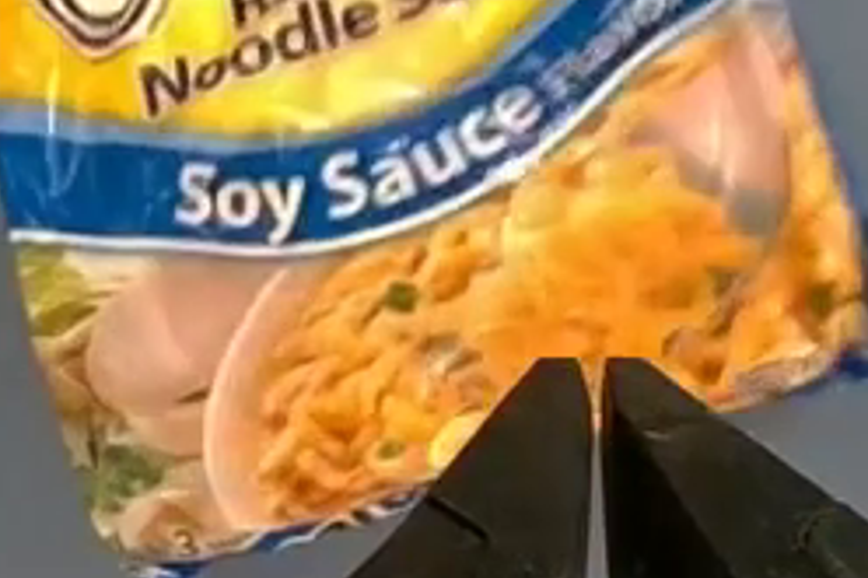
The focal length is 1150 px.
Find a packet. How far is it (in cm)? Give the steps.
Position in the image: (414, 145)
Edges: (23, 286), (793, 41)
Span in the image = √((793 - 23)² + (286 - 41)²) = 808 px
Real span ≈ 11.5 cm
Distance = focal length × real span / span in the image = 1150 × 11.5 / 808 = 16.4 cm
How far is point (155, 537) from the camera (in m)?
0.15
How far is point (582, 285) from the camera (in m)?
0.15
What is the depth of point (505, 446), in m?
0.09
